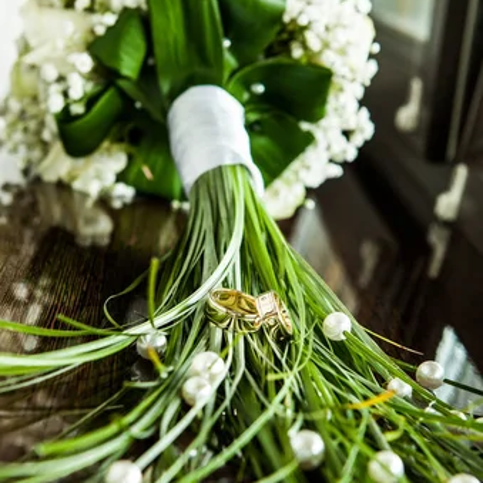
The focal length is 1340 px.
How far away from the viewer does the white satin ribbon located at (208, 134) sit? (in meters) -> ~0.654 meters
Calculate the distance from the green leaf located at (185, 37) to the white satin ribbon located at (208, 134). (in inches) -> ~2.6 inches
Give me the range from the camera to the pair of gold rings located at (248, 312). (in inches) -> ~20.7 inches
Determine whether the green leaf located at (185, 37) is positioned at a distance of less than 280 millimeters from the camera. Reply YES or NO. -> NO
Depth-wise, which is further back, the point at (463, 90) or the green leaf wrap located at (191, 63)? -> the point at (463, 90)
